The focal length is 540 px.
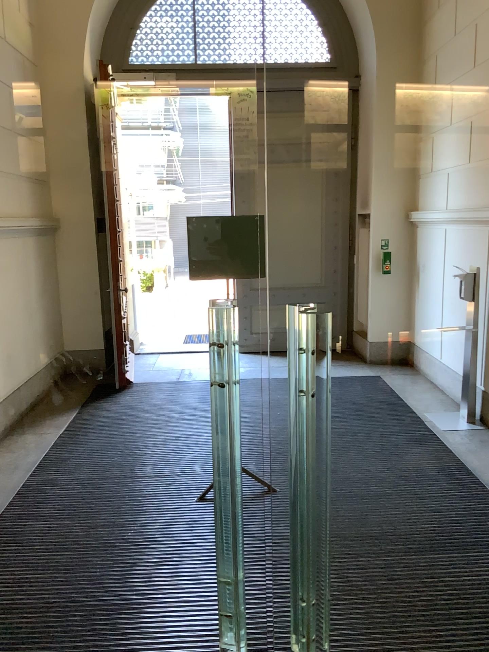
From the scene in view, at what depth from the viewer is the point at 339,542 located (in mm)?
2988

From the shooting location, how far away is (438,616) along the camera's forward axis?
2.44 m

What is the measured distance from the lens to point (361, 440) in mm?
4305

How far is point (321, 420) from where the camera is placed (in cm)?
139

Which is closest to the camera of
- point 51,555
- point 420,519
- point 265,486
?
point 51,555

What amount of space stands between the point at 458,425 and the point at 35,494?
331cm

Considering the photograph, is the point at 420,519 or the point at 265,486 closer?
the point at 420,519

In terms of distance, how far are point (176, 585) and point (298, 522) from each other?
0.84 metres

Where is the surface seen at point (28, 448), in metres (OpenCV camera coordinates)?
(-1.69, 1.02, 4.25)

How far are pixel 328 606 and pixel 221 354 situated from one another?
1.60m

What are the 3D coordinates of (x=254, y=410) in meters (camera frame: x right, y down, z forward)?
(0.10, 0.84, 4.99)

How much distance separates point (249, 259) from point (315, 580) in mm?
1881

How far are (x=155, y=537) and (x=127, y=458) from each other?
3.65 ft

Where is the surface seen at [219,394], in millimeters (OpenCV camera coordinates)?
(-73, 228, 1628)

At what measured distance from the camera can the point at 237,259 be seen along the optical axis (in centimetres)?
348

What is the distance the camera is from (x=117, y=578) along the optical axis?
2740mm

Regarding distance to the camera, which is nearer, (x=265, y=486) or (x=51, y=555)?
(x=51, y=555)

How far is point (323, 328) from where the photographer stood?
145cm

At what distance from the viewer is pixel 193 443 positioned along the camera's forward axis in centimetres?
441

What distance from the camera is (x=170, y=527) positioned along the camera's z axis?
10.4ft

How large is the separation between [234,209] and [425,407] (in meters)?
3.86

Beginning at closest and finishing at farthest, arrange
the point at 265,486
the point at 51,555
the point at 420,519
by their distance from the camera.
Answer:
the point at 51,555 → the point at 420,519 → the point at 265,486
